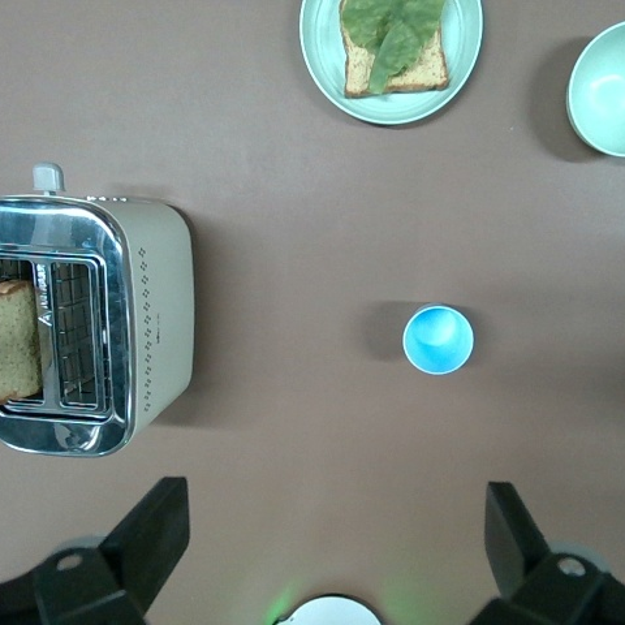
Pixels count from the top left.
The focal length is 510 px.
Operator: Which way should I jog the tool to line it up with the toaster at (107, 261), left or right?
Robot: I'd say left.
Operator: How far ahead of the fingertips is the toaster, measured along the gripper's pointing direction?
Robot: 0.299 meters.
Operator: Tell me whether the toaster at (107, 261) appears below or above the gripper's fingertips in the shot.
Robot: In the shot, the toaster at (107, 261) is above the gripper's fingertips.
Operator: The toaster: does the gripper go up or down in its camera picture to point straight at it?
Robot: Go up.
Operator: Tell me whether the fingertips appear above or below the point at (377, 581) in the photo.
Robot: In the photo, the fingertips are above the point at (377, 581).
